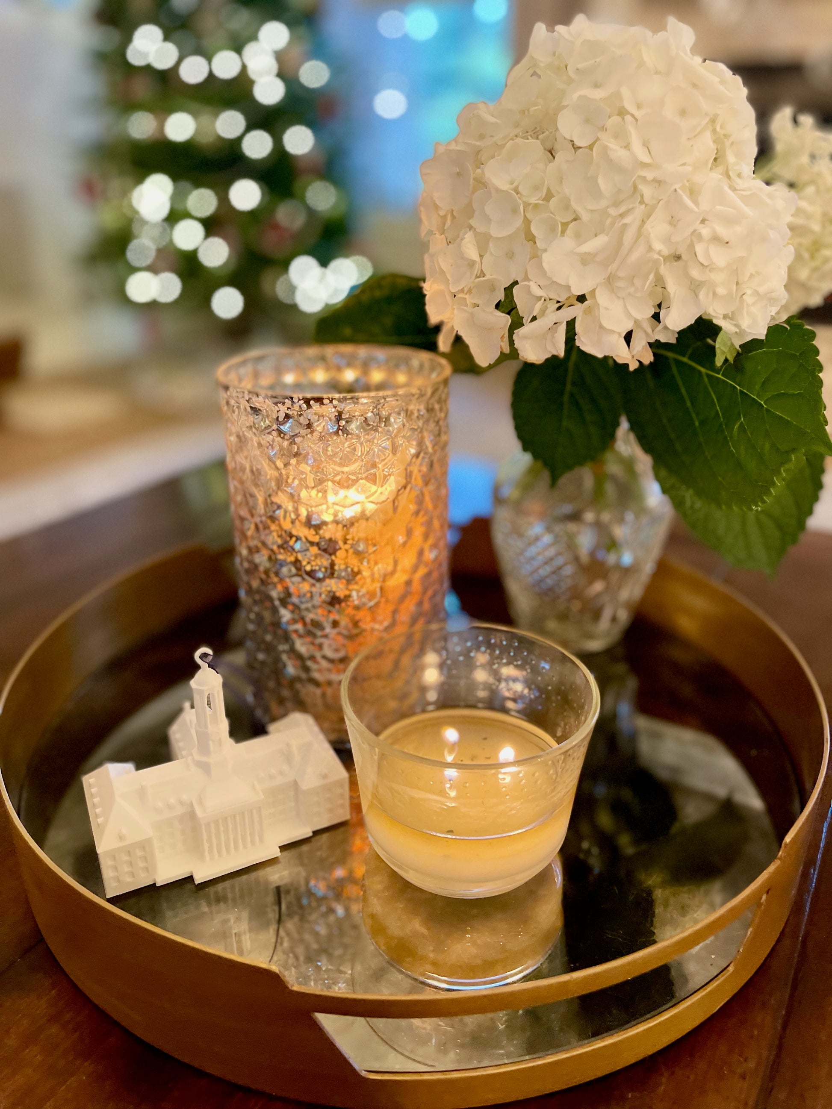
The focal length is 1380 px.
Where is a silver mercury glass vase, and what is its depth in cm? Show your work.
Pixel: (580, 542)
Edges: (551, 638), (622, 420)
Apparent size = sqrt((622 - 551)^2 + (638 - 420)^2) = 229 px
Physical size ≈ 11.7 cm
Distance = focal length * physical size / apparent size = 1380 * 11.7 / 229 = 70.5 cm
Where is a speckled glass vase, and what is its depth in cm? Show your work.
Pixel: (334, 510)
Edges: (324, 730), (347, 344)
Apparent size = sqrt((347 - 324)^2 + (730 - 344)^2) = 387 px
Physical size ≈ 17.0 cm
Distance = focal length * physical size / apparent size = 1380 * 17.0 / 387 = 60.6 cm
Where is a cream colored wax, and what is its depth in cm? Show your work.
Pixel: (466, 802)
Edges: (375, 784), (566, 822)
Apparent size = sqrt((566 - 375)^2 + (822 - 784)^2) = 195 px
Physical size ≈ 7.2 cm
Distance = focal length * physical size / apparent size = 1380 * 7.2 / 195 = 51.0 cm
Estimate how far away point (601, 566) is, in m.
0.703
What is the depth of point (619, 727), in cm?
64.6
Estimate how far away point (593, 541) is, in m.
0.701
